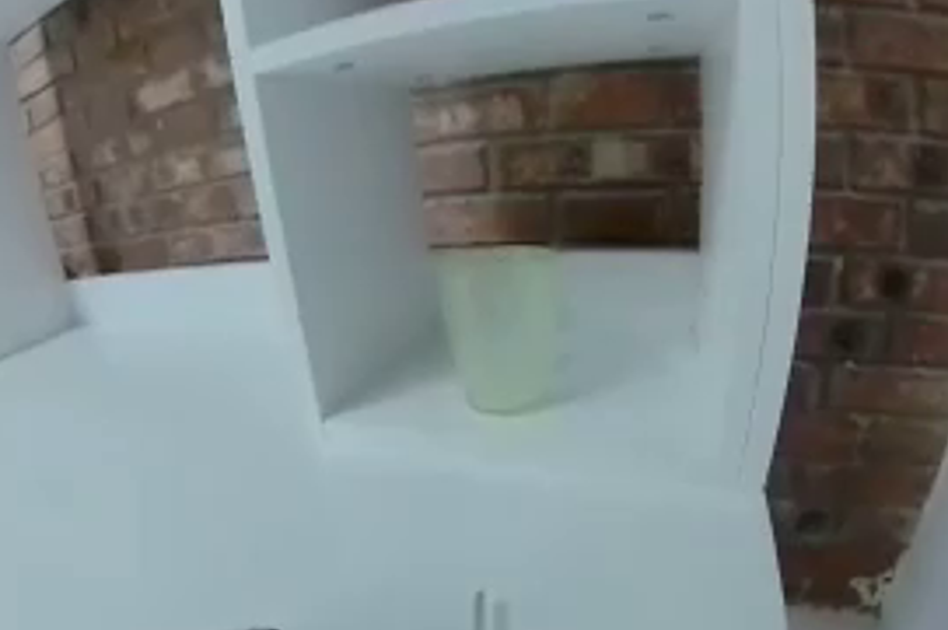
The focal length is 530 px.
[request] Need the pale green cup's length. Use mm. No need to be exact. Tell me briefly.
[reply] The actual length of the pale green cup is close to 107 millimeters.
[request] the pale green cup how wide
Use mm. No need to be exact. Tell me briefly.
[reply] A gripper closing on the pale green cup needs an opening of about 74 millimeters.
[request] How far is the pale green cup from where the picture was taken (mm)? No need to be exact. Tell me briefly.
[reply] In this image, the depth of the pale green cup is roughly 323 millimeters.
